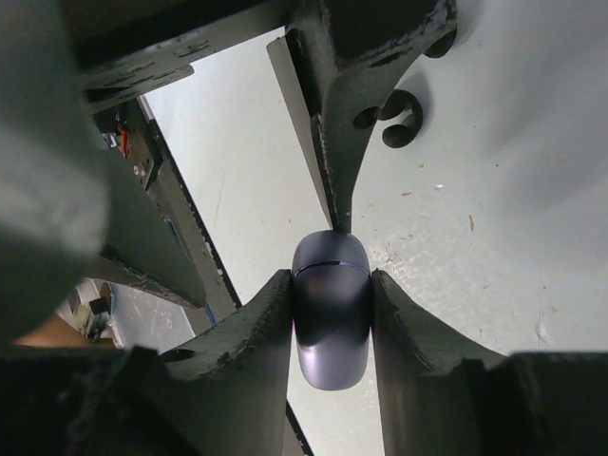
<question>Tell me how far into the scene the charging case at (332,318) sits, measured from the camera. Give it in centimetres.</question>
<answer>12 cm</answer>
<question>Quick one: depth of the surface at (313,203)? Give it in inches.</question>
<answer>10 in</answer>
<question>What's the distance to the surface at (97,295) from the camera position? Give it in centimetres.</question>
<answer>80 cm</answer>
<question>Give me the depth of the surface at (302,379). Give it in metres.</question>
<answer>0.33 m</answer>
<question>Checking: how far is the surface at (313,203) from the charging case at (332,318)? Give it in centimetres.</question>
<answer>14 cm</answer>
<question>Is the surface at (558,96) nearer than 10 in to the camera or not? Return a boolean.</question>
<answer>True</answer>
